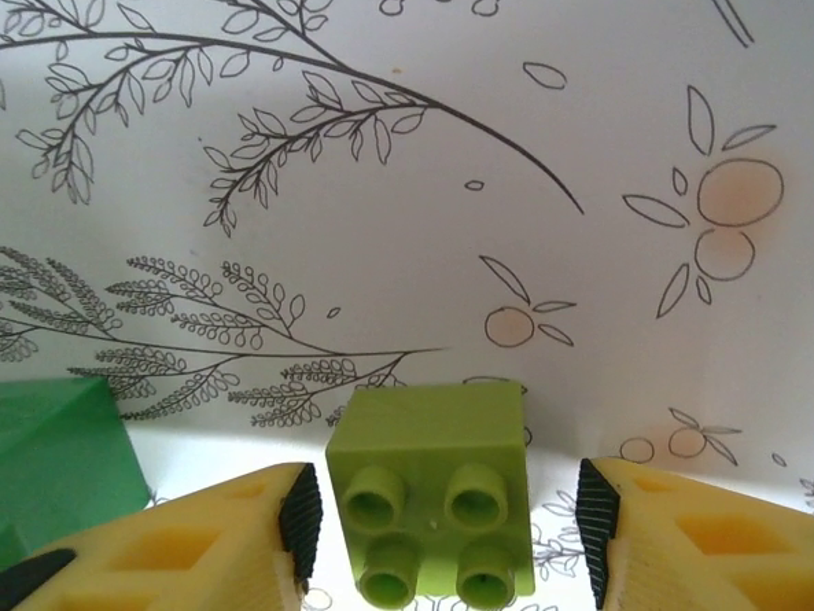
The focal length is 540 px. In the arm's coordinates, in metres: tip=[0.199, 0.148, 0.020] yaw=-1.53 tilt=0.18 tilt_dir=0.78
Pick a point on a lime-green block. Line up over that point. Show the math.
Lime-green block: pixel (426, 460)
Where the gripper would land: (450, 485)
Offset right in the image ~ -0.003 m
Offset up in the image ~ 0.010 m
Image right, in the arm's axes = (cos(yaw), sin(yaw)) = (cos(-1.53), sin(-1.53)) = (0.041, -0.999)
Image up, in the arm's axes = (-sin(yaw), cos(yaw)) = (0.999, 0.041)
Move = offset right * image right + offset up * image up = -0.003 * (0.041, -0.999) + 0.010 * (0.999, 0.041) = (0.010, 0.003) m
Target = tip + move = (0.199, 0.148) + (0.010, 0.003) = (0.209, 0.151) m
Length of the move = sqrt(0.010**2 + 0.003**2) = 0.010 m
Lined up before the move (within 0.02 m)? 0.010 < 0.02, so yes
